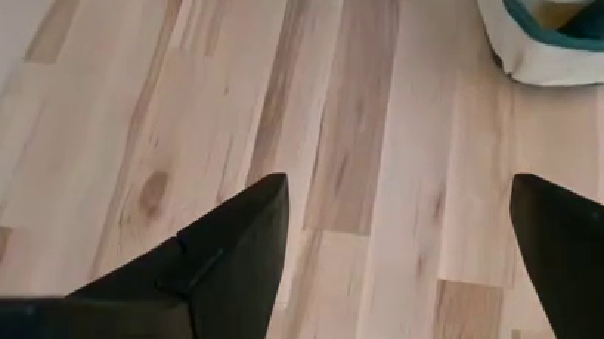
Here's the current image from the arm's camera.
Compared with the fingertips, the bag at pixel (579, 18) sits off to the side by 8.6 cm to the right.
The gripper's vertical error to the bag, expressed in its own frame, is 1.8 cm up.
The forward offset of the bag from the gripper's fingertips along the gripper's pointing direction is 12.0 cm.
